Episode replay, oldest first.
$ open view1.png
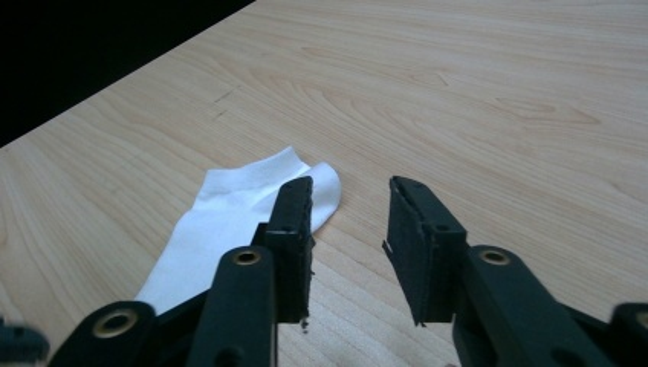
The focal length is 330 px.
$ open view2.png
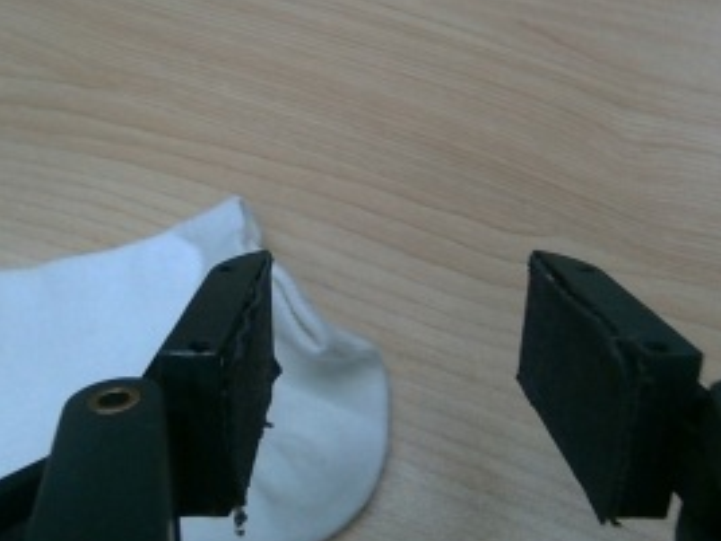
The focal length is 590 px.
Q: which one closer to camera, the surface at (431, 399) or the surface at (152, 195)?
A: The surface at (431, 399)
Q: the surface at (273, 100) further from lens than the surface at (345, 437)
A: Yep
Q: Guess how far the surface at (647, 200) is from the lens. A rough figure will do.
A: 0.17 m
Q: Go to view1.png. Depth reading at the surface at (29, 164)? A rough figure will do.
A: 0.28 m
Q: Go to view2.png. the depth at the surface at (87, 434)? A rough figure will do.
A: 0.06 m
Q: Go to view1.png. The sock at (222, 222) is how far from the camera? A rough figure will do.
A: 0.20 m
